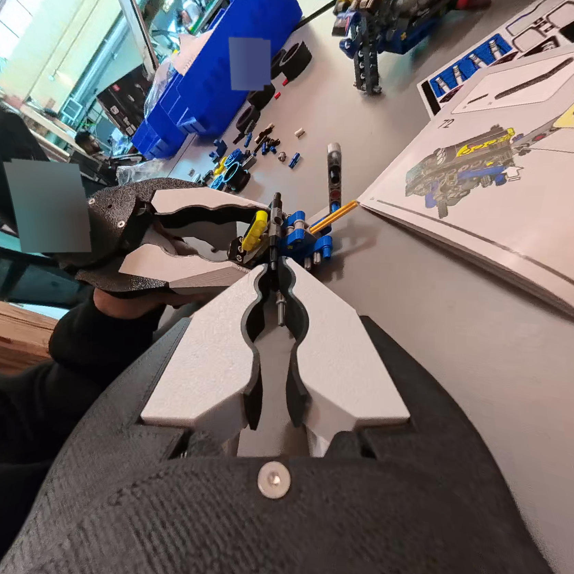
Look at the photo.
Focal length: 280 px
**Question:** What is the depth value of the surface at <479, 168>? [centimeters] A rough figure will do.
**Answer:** 13 centimeters

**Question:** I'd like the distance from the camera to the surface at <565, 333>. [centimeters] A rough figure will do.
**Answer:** 10 centimeters

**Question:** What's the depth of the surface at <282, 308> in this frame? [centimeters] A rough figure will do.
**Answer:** 16 centimeters

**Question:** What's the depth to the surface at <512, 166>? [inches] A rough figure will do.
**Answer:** 5 inches

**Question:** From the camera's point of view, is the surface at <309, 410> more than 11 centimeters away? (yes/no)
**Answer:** No

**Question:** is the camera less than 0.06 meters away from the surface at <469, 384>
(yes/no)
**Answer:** No

